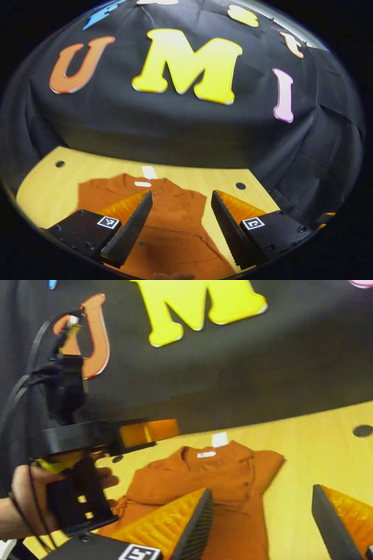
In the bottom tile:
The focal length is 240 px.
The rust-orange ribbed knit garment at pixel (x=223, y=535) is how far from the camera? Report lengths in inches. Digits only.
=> 15.6
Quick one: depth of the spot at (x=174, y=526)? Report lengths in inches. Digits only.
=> 4.5
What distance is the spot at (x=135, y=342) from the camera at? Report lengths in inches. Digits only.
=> 28.2
